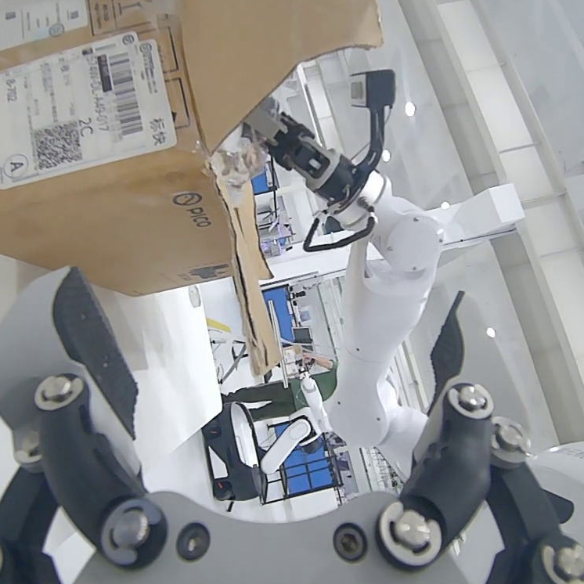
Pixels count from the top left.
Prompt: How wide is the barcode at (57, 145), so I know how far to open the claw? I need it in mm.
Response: Close to 28 mm.

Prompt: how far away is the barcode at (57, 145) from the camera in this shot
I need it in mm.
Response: Roughly 211 mm from the viewpoint.

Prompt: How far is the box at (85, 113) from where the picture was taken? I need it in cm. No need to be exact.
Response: 21 cm from the camera.

